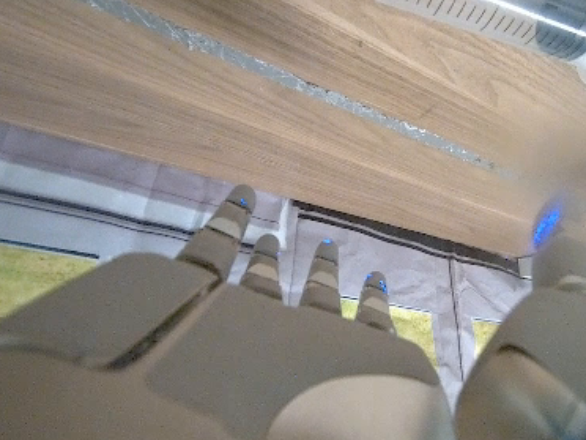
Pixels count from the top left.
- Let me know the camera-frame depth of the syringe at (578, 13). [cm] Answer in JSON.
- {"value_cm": 16.1}
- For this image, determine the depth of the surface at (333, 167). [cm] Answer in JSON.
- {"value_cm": 46.5}
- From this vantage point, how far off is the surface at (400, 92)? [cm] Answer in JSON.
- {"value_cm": 30.9}
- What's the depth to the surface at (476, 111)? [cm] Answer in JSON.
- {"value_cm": 31.2}
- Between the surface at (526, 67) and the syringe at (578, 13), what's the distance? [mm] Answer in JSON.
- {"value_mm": 99}
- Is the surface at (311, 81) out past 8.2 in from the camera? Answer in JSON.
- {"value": true}
